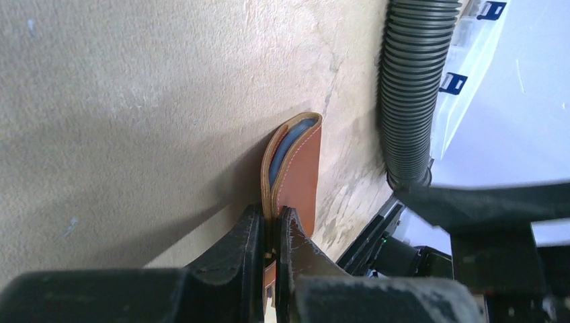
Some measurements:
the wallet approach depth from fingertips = 0.018 metres
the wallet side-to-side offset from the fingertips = 0.008 metres to the right
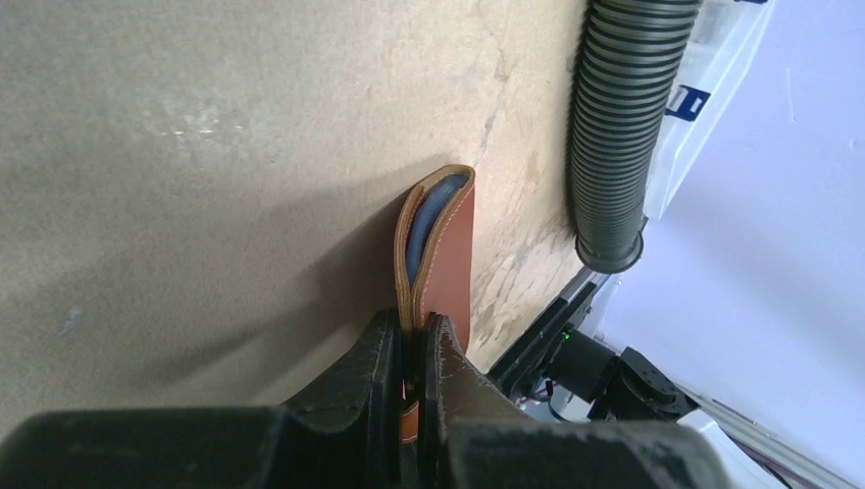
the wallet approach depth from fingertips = 0.028 metres
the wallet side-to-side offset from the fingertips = 0.007 metres to the right
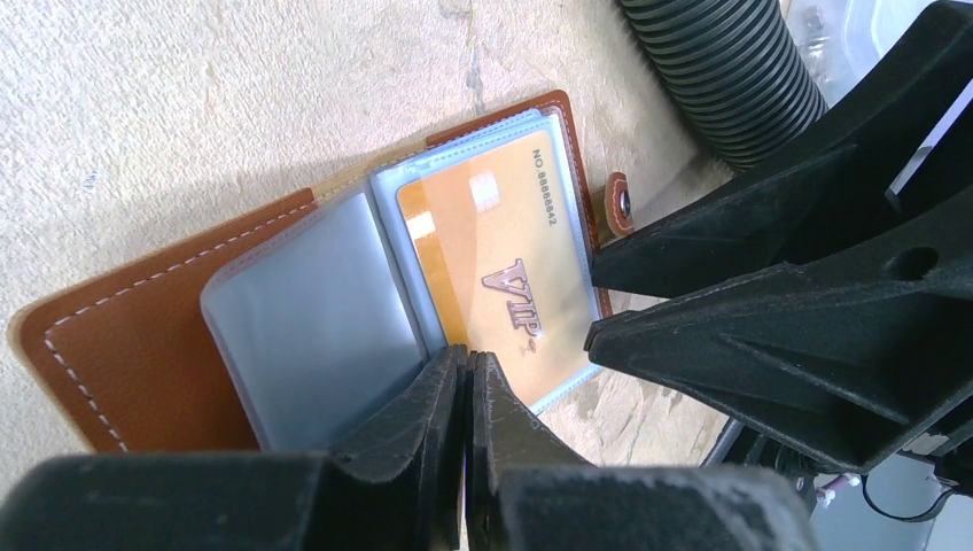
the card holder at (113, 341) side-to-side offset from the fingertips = 0.069 metres to the left
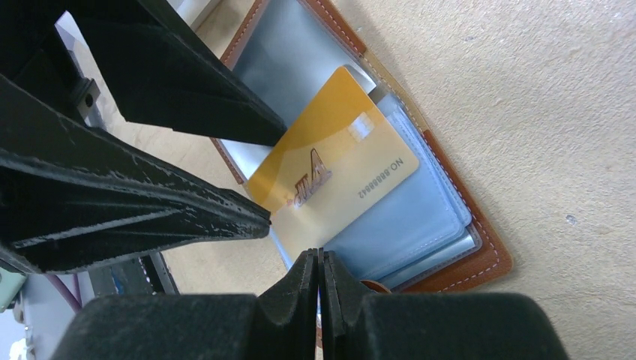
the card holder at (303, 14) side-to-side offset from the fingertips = 0.008 metres to the left
